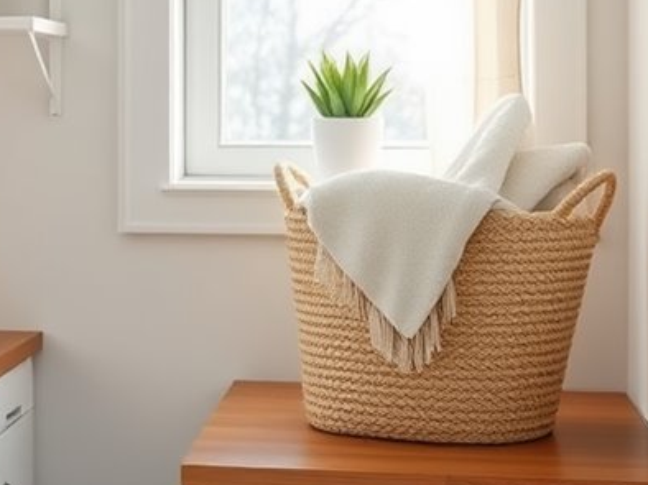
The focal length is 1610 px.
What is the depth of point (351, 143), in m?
2.609
